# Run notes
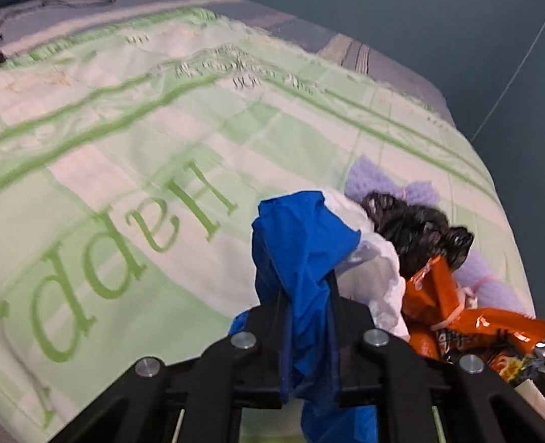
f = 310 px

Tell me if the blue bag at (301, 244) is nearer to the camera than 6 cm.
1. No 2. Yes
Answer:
1
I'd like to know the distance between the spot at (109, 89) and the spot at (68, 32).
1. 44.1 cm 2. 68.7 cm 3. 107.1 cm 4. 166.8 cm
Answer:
1
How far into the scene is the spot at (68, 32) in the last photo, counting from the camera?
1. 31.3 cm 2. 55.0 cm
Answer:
2
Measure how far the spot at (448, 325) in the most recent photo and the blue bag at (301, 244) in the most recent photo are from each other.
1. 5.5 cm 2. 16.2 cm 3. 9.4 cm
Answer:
2
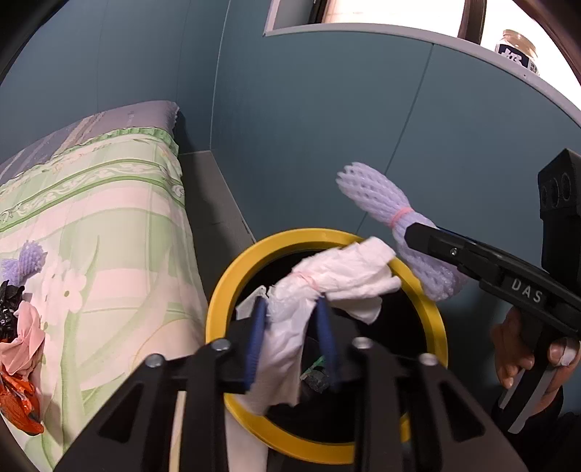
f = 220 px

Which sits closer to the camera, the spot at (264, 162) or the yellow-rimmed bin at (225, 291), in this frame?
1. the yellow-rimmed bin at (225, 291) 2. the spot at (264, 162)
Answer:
1
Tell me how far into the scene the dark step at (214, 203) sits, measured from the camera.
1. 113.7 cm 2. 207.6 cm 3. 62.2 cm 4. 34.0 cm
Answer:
1
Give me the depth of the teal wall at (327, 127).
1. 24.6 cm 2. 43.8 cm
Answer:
2
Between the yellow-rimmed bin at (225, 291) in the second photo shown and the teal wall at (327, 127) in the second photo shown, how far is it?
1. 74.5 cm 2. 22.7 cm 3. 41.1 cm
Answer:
3
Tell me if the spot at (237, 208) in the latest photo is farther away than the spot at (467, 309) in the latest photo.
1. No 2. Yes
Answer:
2
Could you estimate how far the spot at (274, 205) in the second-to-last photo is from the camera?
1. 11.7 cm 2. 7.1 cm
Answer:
1
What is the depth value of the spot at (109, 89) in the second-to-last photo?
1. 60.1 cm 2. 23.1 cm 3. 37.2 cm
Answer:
3
